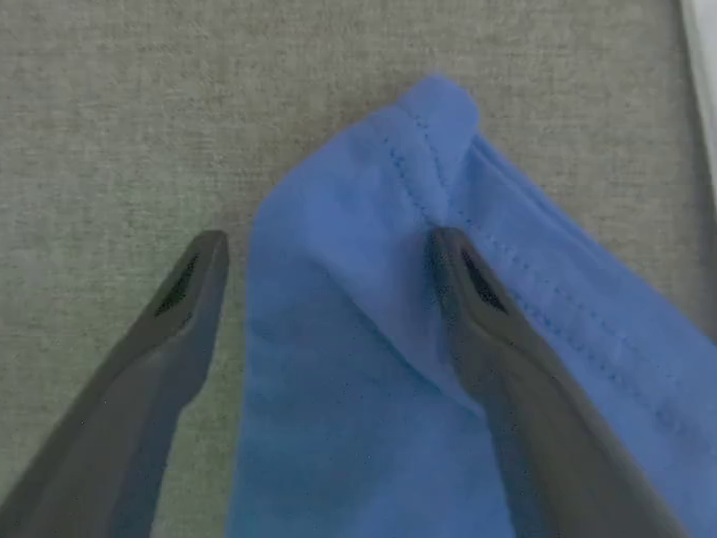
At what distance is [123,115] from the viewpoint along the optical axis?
11.7cm

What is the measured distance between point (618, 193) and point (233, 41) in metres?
0.098

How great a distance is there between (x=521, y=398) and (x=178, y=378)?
51mm

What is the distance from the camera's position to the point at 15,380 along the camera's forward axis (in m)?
0.126

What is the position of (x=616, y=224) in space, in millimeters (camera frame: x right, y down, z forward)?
(61, -11, 128)

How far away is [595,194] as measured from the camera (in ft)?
0.415

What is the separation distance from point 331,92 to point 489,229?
0.157 ft

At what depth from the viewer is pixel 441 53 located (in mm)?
119

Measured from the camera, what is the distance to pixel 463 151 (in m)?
0.117

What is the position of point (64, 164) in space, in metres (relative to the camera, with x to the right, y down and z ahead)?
(-0.072, -0.025, 0.118)

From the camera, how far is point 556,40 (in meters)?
0.120

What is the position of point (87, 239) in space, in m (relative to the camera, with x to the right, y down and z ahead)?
(-0.066, -0.007, 0.121)

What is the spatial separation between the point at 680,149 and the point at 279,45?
0.321 ft

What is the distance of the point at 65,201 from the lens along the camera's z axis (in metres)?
0.119

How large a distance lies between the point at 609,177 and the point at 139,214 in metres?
0.113

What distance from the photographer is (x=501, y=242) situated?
4.51 inches

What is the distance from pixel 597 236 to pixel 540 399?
0.066 m

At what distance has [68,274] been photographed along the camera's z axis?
12.3 cm
